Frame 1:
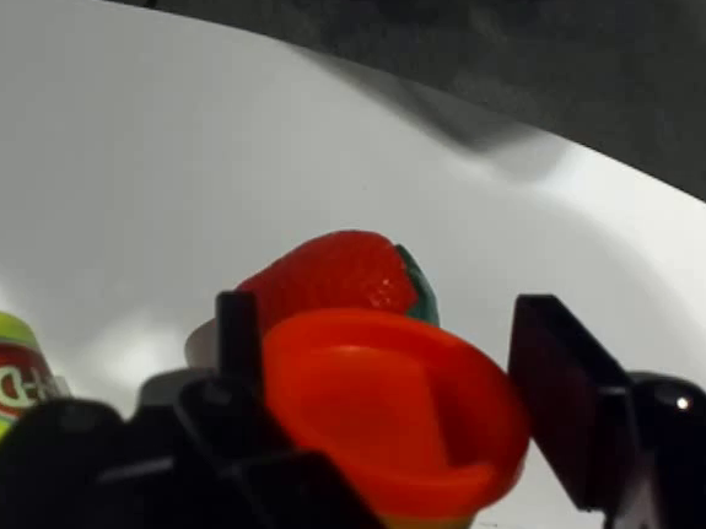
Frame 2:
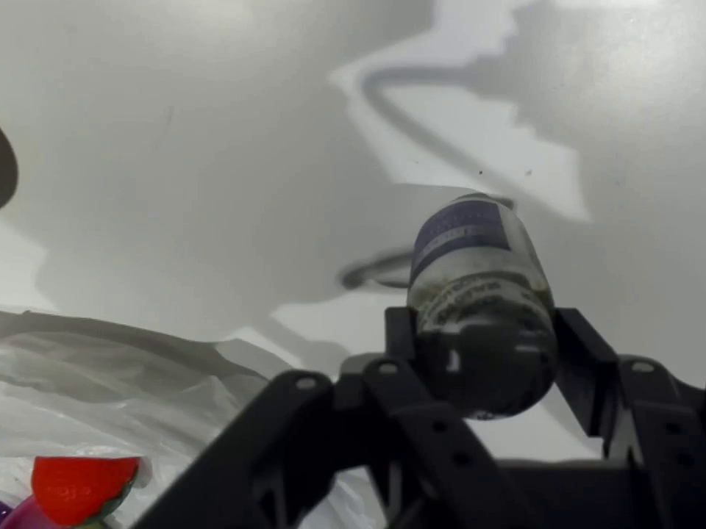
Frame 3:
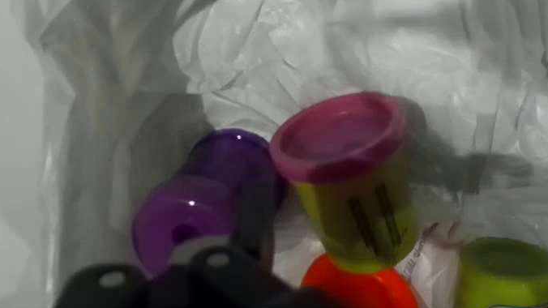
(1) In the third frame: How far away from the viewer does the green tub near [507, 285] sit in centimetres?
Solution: 21.5 centimetres.
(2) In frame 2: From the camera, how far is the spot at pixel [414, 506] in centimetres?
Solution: 8.8 centimetres.
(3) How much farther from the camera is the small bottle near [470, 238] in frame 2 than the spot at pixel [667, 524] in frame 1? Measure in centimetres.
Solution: 6.8 centimetres.
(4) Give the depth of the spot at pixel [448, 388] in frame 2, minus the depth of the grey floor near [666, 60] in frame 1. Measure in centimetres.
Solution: -149.9 centimetres.
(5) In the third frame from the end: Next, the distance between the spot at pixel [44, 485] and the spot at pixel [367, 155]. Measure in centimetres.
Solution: 19.8 centimetres.
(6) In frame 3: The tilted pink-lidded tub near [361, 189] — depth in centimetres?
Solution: 19.8 centimetres.
